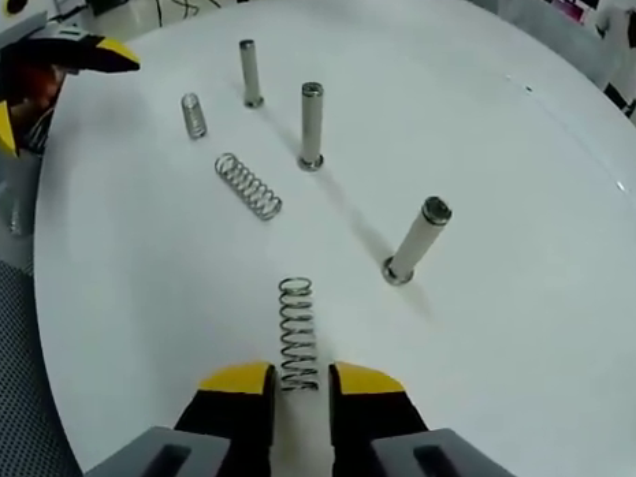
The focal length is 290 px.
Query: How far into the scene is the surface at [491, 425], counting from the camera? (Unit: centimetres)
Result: 10.6 centimeters.
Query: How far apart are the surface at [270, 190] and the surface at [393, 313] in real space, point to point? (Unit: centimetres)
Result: 9.6 centimeters.
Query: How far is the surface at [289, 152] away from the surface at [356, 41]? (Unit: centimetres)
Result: 24.1 centimeters.
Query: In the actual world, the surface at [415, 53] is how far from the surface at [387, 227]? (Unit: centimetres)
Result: 28.6 centimeters.
